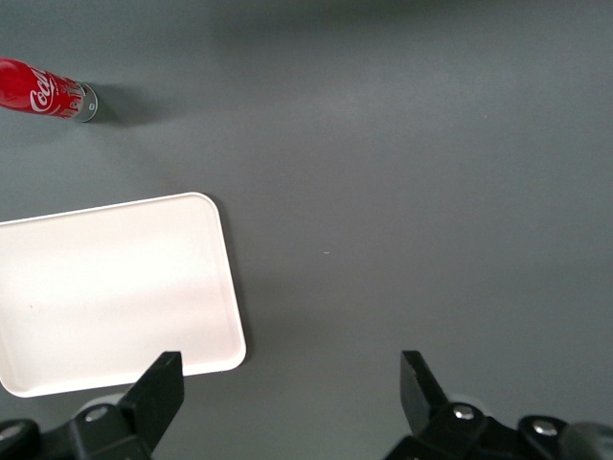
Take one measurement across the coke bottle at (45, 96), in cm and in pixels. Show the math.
Physical size ≈ 4.9 cm
Edges: (41, 114), (51, 73)
Size in pixels = √((51 − 41)² + (114 − 73)²) = 42 px
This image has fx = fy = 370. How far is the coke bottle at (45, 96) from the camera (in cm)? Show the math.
Distance = focal length × physical size / size in pixels = 370 × 4.9 / 42 = 43.2 cm
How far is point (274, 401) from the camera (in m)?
0.567
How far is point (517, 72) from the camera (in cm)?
48.5
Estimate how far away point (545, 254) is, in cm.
52.6
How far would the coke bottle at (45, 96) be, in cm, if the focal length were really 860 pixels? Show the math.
Distance = focal length × physical size / size in pixels = 860 × 4.9 / 42 = 100.3 cm
